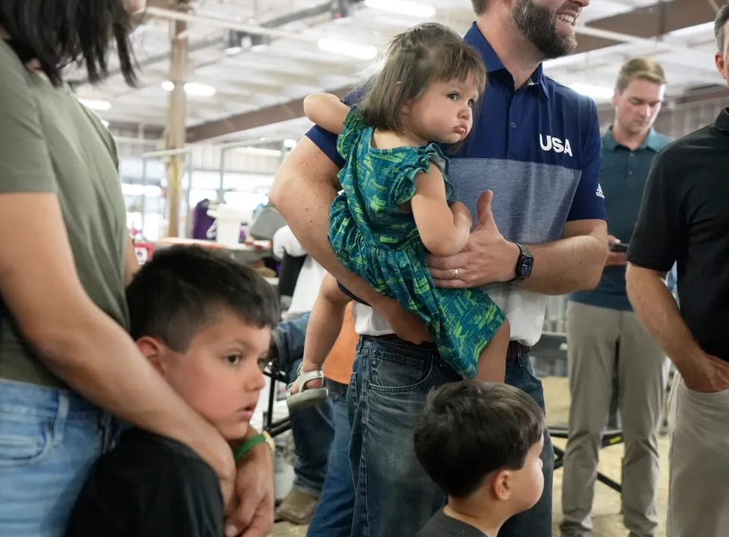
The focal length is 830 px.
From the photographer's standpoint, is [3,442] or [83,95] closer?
[3,442]

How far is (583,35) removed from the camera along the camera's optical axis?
1109 centimetres

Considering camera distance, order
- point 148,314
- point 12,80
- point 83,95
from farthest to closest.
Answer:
point 83,95 > point 148,314 > point 12,80

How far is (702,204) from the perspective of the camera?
2274 mm

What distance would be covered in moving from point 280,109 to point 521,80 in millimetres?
16611

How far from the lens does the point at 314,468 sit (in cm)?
377

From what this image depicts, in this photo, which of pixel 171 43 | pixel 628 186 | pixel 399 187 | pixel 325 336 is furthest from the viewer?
pixel 171 43

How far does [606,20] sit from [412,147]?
10.5 metres

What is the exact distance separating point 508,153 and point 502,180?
6 cm

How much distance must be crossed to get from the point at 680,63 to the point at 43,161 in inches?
548

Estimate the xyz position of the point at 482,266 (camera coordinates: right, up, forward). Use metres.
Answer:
(0.22, 0.00, 1.55)

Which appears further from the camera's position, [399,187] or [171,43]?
[171,43]

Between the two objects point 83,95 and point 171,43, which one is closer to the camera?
point 171,43

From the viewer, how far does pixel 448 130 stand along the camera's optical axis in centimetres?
156

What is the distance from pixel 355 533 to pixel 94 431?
80cm

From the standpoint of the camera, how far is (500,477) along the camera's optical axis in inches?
65.7

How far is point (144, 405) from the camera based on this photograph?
96cm

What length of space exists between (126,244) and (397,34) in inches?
33.6

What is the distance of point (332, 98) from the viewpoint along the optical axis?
174cm

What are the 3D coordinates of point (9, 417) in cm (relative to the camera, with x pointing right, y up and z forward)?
(-40, -17, 93)

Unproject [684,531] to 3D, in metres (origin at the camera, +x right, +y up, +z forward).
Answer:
(0.87, -0.71, 2.28)

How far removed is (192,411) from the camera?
1015 millimetres

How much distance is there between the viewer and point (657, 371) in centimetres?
358
